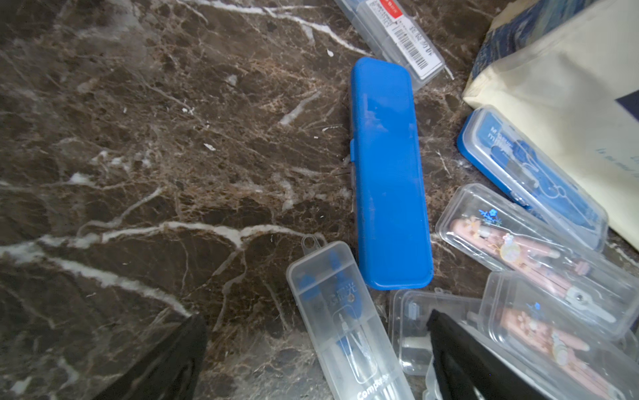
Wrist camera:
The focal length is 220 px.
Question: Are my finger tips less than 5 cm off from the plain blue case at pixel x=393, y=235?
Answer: no

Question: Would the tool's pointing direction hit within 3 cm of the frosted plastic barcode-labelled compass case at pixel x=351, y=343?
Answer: no

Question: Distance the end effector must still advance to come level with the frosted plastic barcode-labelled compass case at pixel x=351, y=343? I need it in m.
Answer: About 0.019 m, forward only.

